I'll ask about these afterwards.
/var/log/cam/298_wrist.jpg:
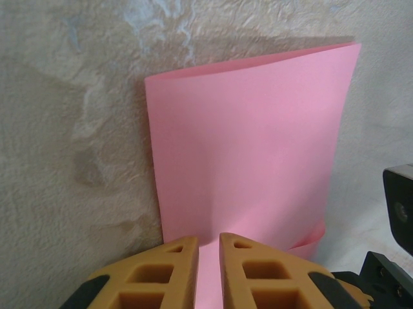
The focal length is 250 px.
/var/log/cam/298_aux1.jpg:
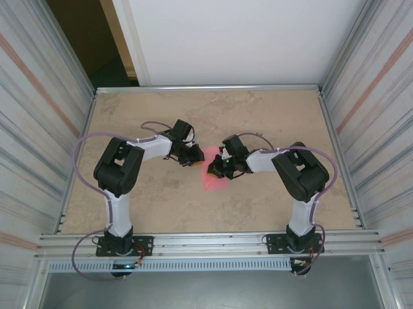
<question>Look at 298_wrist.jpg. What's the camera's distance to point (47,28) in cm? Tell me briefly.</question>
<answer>Looks like 4.8 cm.</answer>
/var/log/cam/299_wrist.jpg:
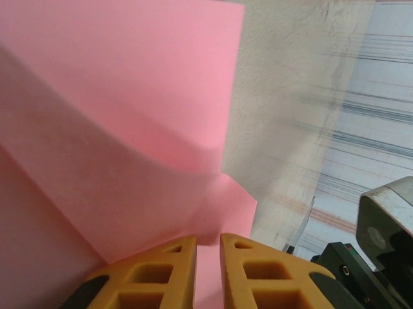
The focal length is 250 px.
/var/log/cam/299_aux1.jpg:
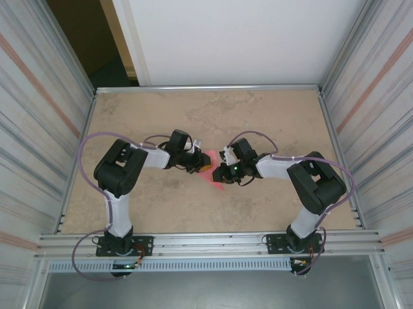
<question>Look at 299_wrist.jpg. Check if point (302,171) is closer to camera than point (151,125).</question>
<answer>No.</answer>
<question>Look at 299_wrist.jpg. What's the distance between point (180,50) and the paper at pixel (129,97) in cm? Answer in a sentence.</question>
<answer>They're about 2.2 cm apart.</answer>
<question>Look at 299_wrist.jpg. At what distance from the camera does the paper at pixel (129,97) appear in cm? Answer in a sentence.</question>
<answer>The depth is 6.2 cm.</answer>
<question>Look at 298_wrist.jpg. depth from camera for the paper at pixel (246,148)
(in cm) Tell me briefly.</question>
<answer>About 9.0 cm from the camera.</answer>
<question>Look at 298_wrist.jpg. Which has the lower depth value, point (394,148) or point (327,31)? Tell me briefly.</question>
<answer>Point (327,31), by the look of it.</answer>
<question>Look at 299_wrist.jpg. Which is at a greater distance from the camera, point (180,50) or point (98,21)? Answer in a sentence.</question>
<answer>That would be point (180,50).</answer>
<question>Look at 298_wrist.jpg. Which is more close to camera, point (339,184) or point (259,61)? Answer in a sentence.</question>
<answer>Point (259,61) is nearer.</answer>
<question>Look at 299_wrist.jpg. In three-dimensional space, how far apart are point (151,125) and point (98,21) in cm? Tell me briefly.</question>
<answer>2.9 cm or so.</answer>
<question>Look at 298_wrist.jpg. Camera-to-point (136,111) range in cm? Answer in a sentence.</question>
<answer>Its depth is about 6.4 cm.</answer>
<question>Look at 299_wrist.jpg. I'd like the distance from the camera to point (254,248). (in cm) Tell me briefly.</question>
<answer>About 7.7 cm.</answer>
